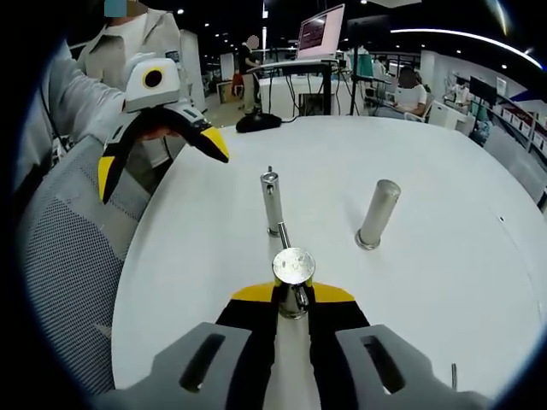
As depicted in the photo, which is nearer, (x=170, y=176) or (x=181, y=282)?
(x=181, y=282)

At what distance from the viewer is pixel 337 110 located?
1789 millimetres

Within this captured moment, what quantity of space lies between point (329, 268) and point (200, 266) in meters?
0.116

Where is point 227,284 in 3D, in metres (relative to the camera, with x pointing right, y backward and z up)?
(-0.047, -0.136, -0.064)

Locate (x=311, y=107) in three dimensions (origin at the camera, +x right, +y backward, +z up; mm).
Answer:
(385, -2282, 1414)

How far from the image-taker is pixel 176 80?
15.6 centimetres

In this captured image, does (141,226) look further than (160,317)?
Yes

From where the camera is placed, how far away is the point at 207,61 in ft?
11.909

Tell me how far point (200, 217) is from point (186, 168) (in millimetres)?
145

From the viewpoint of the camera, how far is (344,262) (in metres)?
0.146

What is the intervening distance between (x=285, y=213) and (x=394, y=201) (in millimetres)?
112

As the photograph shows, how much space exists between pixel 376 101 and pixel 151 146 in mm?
2910

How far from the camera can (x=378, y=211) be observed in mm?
127

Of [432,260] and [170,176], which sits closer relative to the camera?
[432,260]

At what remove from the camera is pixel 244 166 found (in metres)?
0.273

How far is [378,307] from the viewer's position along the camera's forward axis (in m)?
0.112

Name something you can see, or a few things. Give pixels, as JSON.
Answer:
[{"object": "cotter pin", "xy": [282, 235]}]

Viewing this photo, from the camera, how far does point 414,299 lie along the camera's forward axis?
0.358 feet
